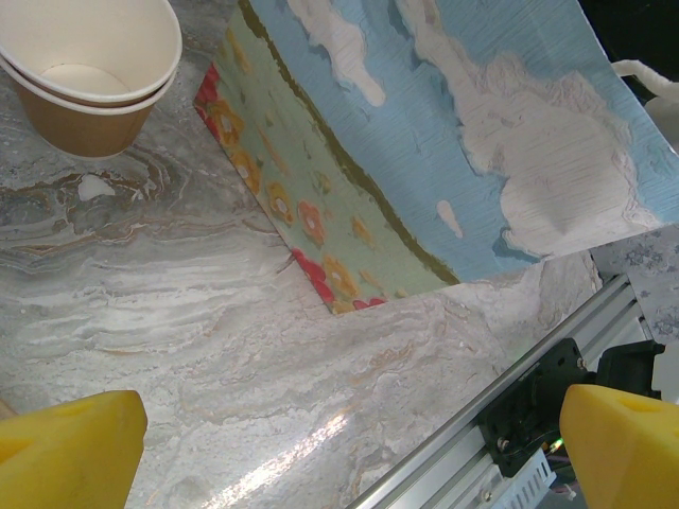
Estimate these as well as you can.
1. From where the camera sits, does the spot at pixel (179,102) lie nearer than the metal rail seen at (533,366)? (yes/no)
yes
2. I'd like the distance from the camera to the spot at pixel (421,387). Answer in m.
0.391 meters, roughly.
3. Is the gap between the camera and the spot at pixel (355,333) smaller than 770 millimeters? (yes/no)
yes
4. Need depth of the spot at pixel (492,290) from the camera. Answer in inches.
Its depth is about 18.8 inches.
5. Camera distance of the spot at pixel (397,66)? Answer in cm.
The camera is 18.7 centimeters from the spot at pixel (397,66).
